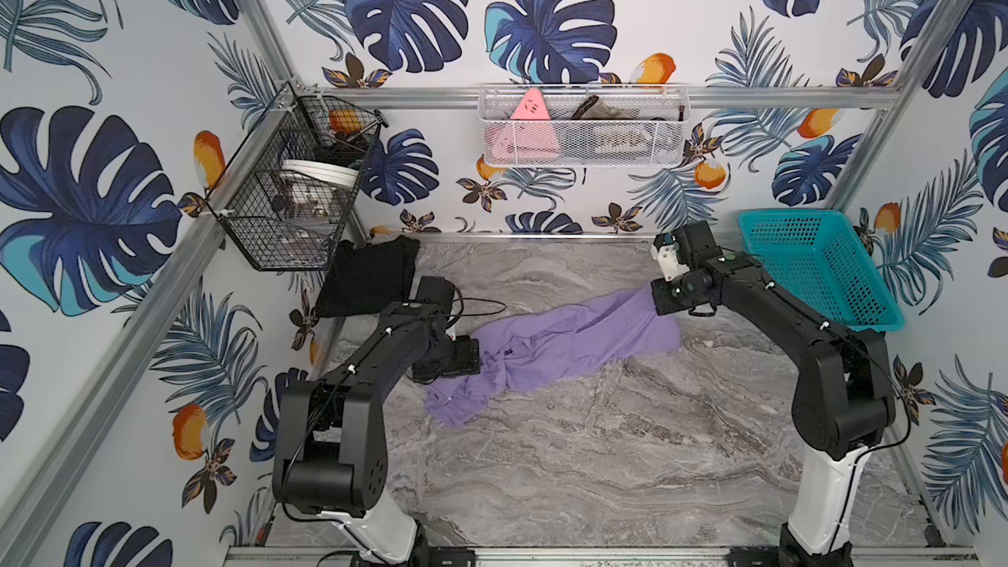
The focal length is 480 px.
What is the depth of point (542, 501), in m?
0.839
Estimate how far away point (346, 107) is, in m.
0.944
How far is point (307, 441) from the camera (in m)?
0.468
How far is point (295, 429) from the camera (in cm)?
46.7
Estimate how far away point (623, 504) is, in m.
0.838
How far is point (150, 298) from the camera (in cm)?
61.5
